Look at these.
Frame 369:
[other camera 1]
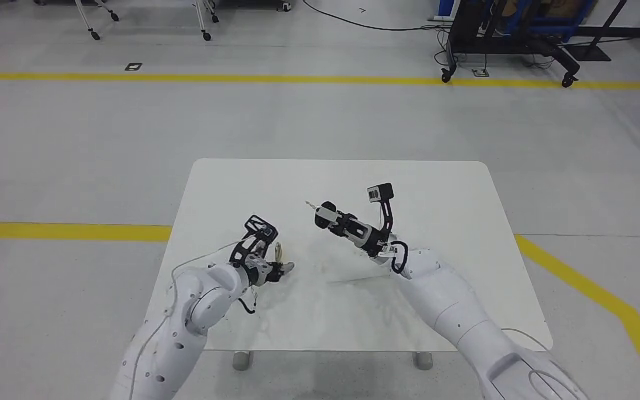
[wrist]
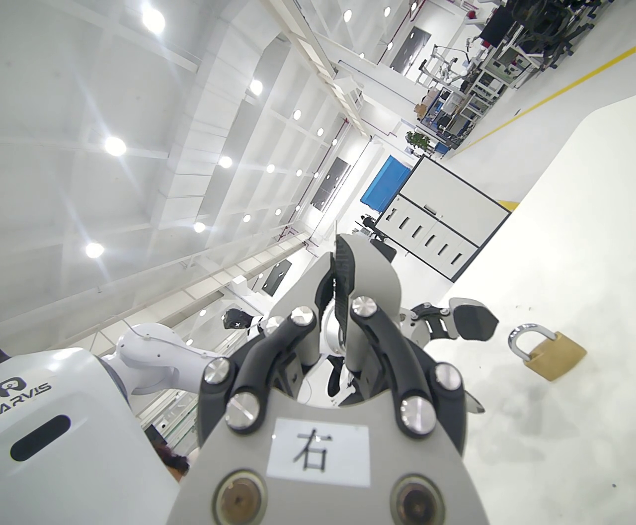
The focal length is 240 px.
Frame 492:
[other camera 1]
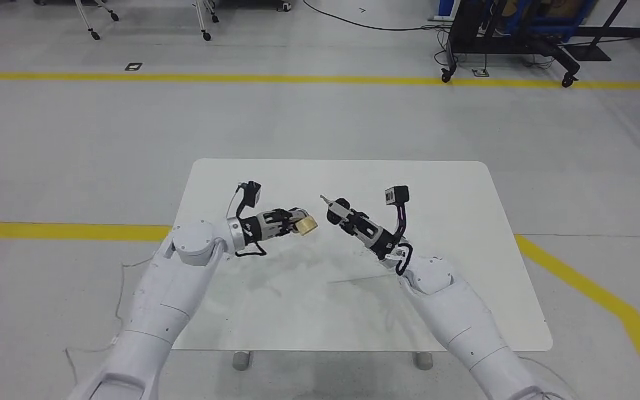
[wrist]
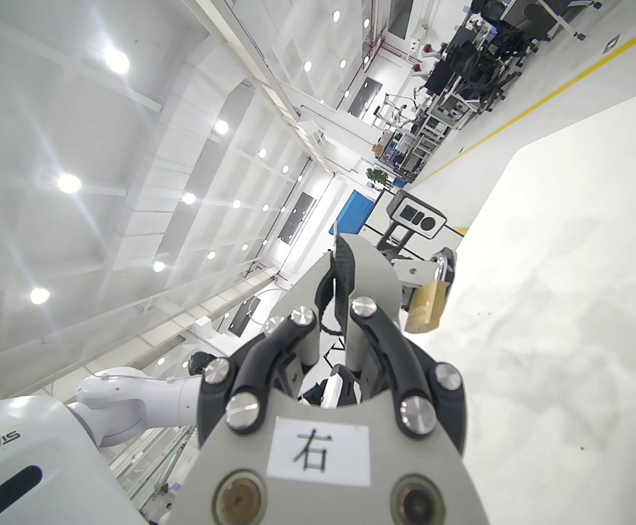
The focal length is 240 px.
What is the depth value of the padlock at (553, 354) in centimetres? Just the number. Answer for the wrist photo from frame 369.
21.1

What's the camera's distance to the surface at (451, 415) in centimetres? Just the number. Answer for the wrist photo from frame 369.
7.1

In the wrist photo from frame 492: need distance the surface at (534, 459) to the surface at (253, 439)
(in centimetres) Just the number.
28.3

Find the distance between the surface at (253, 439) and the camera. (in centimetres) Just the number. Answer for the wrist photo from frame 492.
6.5

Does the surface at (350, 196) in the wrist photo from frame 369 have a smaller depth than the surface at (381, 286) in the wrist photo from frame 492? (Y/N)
N

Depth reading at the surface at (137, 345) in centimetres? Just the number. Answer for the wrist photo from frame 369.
48.9

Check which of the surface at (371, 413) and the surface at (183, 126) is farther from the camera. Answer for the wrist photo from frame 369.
surface at (183, 126)

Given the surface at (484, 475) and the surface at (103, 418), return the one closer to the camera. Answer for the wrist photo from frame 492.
surface at (484, 475)

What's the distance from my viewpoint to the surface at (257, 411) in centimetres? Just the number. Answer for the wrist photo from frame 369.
6.8

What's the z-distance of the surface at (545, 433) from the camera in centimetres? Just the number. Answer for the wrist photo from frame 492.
19.1

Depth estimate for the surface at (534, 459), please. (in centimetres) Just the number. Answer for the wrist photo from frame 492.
18.6

